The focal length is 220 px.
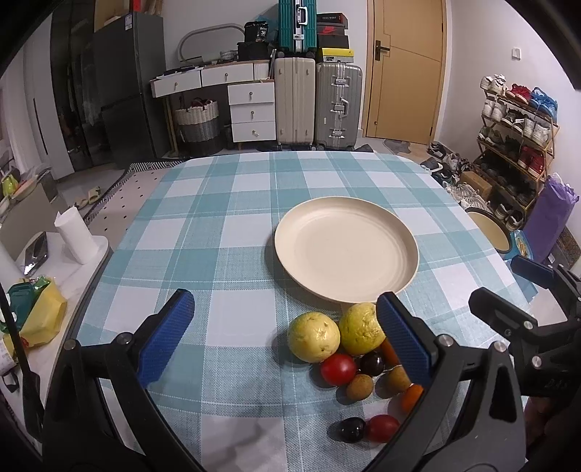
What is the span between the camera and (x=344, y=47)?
126.0 centimetres

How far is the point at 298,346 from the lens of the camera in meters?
0.171

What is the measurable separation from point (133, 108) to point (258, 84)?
1.046m

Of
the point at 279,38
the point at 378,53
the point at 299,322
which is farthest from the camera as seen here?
the point at 378,53

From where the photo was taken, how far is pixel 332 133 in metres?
1.595

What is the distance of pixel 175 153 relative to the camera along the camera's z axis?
1735 mm

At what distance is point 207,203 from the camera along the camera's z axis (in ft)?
1.297

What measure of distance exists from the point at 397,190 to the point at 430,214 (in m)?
0.094

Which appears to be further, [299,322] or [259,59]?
[259,59]

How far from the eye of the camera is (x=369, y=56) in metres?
1.545

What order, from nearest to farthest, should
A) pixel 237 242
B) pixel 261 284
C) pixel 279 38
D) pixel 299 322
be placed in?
pixel 299 322 < pixel 261 284 < pixel 237 242 < pixel 279 38

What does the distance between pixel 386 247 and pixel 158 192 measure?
18.12 inches

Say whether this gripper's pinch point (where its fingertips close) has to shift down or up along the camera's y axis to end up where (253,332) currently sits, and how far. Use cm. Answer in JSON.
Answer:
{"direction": "down", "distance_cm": 7.6}

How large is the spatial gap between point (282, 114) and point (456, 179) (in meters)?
1.428

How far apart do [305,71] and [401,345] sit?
66.23 inches

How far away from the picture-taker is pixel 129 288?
247 mm

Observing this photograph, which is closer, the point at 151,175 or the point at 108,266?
the point at 108,266

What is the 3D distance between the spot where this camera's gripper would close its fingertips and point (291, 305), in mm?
124

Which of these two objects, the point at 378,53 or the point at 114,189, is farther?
the point at 378,53

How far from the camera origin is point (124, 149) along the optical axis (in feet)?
5.071

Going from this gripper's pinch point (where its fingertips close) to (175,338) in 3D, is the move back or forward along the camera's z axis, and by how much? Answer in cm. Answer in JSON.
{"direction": "back", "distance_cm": 4.9}

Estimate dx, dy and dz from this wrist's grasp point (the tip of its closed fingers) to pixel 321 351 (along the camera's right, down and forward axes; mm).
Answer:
(31, 68, 34)

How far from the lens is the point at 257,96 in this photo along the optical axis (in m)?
1.426

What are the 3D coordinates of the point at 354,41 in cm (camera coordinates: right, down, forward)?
(64.5, -171.4, 145.6)

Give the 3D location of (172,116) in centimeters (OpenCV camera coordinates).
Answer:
(-96.7, -95.5, 157.5)

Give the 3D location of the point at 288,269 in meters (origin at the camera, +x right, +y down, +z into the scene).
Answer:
(0.004, 0.046, 0.246)

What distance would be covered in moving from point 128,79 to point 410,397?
215.7cm
